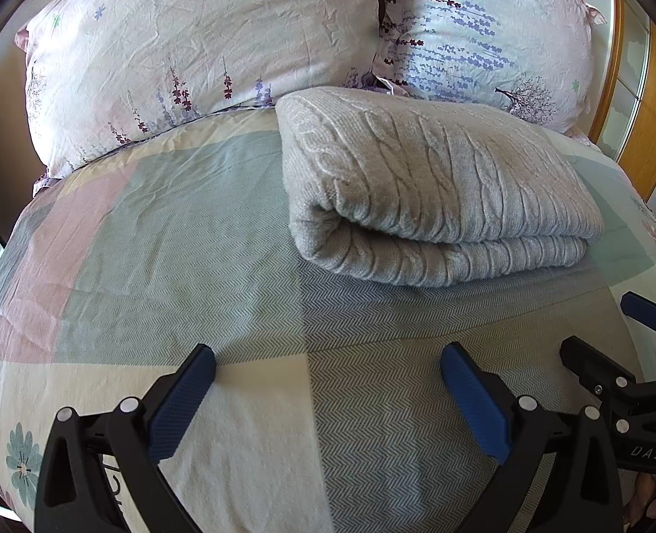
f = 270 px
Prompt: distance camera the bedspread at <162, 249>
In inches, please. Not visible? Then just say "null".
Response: about 5.8 in

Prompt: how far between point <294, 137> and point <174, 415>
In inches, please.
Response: about 4.9 in

